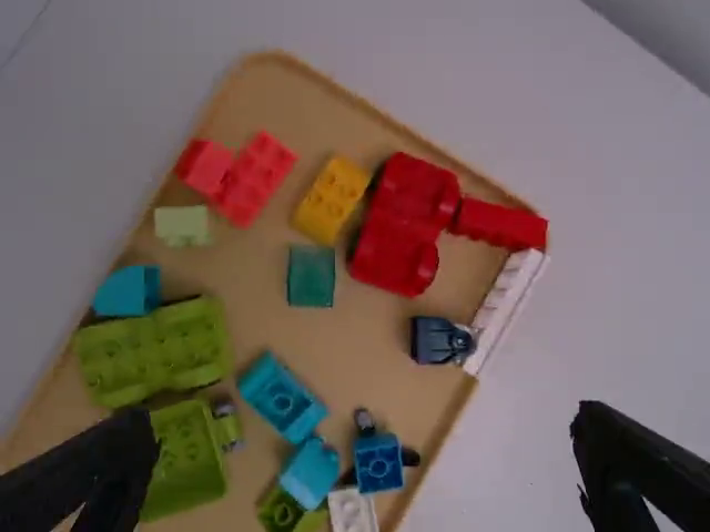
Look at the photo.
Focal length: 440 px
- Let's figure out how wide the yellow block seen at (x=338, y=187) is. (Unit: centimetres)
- 3.2 centimetres or so.
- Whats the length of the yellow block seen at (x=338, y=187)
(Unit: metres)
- 0.060 metres or so.
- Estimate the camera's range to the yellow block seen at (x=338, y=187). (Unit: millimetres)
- Its depth is about 303 millimetres.
